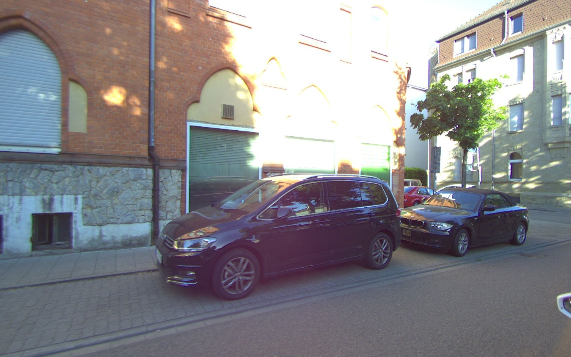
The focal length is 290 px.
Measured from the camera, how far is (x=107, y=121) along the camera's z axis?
6036 mm

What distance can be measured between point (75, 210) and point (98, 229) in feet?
1.84

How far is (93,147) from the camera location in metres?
5.93

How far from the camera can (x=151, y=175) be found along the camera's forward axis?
6612 millimetres

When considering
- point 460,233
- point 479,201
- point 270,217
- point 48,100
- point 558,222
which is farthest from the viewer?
point 558,222

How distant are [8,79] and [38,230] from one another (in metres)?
2.76

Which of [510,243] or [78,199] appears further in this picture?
[510,243]

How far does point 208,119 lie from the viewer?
7.41m

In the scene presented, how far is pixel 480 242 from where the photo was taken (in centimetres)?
747

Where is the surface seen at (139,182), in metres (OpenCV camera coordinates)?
(-3.17, 0.04, 6.29)

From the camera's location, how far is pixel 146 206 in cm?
638

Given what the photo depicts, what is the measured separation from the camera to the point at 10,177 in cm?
522

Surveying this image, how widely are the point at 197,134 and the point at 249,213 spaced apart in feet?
63.5

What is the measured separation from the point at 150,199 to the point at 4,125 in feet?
9.26

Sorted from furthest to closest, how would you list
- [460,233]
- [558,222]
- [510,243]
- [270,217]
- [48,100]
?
1. [558,222]
2. [510,243]
3. [460,233]
4. [48,100]
5. [270,217]

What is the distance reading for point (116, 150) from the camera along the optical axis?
616 centimetres

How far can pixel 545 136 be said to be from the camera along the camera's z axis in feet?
66.7

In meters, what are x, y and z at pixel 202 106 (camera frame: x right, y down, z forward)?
(-2.14, -1.80, 7.33)

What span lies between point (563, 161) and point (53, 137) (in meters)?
27.2

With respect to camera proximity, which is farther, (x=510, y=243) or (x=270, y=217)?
(x=510, y=243)

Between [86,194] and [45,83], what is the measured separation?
2.19m

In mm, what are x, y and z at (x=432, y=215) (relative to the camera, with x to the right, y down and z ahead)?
(3232, 737, 6515)
